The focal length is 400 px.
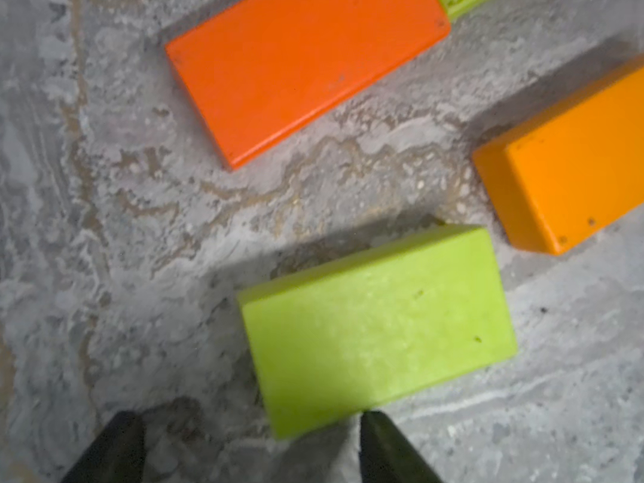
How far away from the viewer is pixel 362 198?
4.05 inches

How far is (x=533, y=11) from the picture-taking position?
0.363 ft

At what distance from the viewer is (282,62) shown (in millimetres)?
85

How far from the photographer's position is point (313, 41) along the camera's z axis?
0.086m

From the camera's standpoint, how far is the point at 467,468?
0.386 feet

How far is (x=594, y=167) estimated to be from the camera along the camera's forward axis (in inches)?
4.12

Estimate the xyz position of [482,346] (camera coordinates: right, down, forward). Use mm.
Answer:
(34, 21, 98)

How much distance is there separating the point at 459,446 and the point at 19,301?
0.115m

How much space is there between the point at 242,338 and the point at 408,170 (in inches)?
2.24

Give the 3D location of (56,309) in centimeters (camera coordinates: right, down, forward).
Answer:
(-6.2, 1.5, 8.5)

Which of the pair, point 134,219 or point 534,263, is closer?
point 134,219

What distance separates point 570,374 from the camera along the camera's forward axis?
0.124 m

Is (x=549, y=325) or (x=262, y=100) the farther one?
(x=549, y=325)

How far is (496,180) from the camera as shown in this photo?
0.347 ft

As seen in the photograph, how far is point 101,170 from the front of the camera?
8.5 cm

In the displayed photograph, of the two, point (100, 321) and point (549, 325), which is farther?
point (549, 325)

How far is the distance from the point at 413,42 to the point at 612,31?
2.45 inches

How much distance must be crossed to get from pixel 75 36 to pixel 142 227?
0.145 feet

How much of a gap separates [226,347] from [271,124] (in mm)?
51

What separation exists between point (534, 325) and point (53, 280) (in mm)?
123

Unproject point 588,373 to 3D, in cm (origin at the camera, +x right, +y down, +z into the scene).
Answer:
(7.0, 3.3, 12.6)
